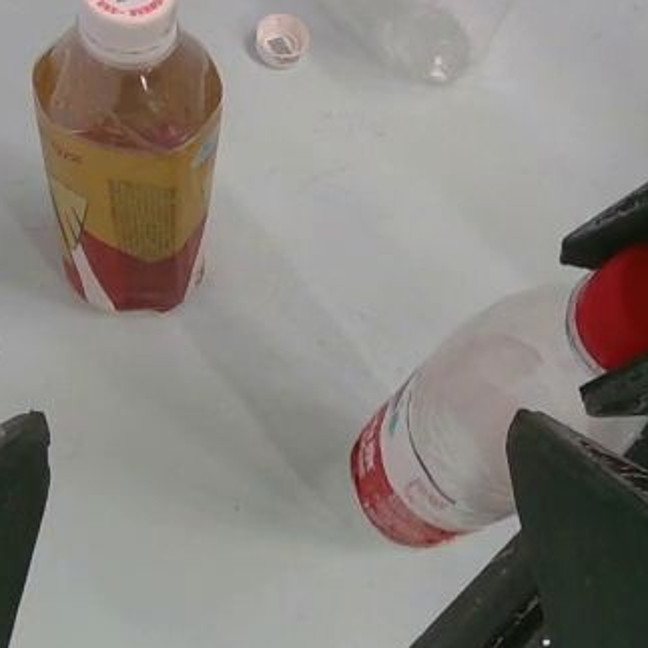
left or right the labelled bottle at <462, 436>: Right
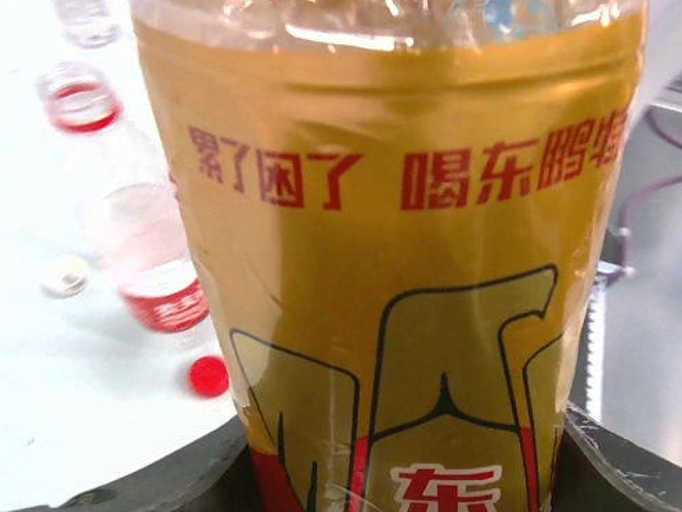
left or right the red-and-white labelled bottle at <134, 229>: Left
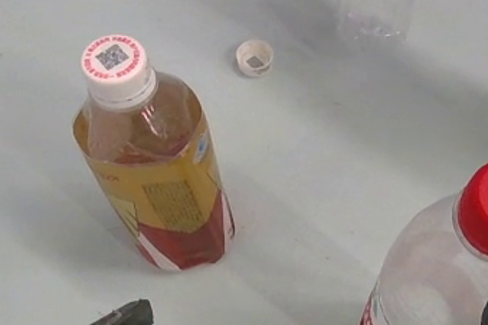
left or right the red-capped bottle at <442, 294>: Right
